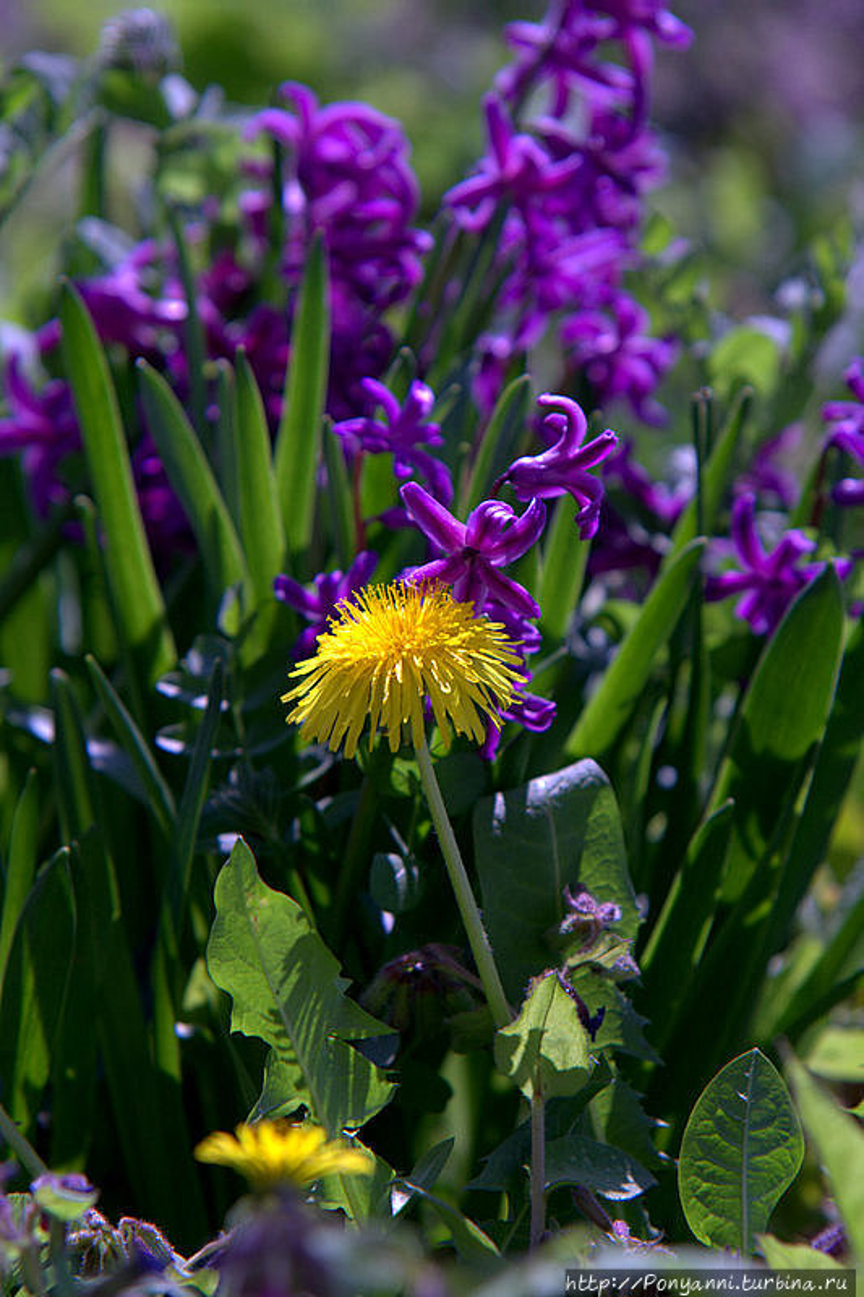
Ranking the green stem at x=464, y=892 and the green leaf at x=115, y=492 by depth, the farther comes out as the green leaf.
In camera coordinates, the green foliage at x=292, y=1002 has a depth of 298 millimetres.
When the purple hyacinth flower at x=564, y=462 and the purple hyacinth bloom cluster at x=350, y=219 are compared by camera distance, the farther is the purple hyacinth bloom cluster.
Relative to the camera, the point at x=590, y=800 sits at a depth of 326 millimetres.
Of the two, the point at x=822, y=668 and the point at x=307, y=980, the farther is the point at x=822, y=668.
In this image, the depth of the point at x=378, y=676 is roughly 281 millimetres.
